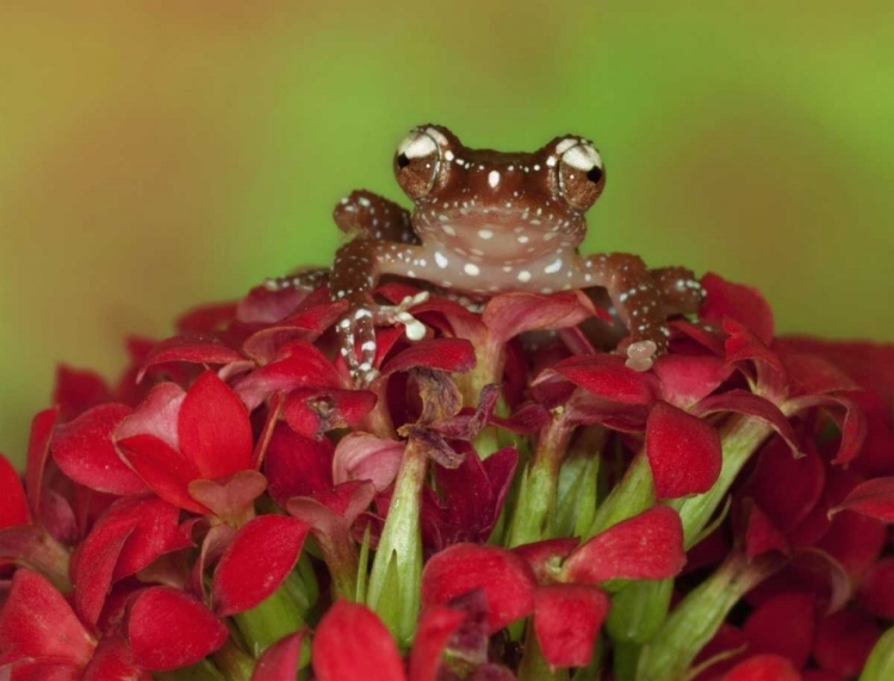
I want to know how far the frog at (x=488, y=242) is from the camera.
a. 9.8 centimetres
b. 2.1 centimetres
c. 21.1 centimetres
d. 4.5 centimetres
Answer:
a.
